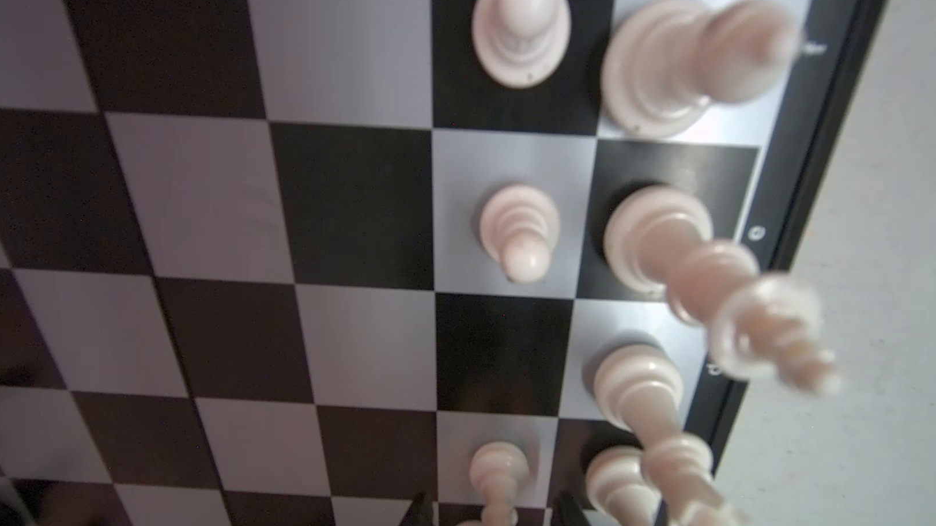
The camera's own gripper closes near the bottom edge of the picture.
(1) What planar move lines the claw up with the white pawn at (523, 11), no forward motion (millimeters)?
Solution: Jog 5 mm right and 96 mm up.
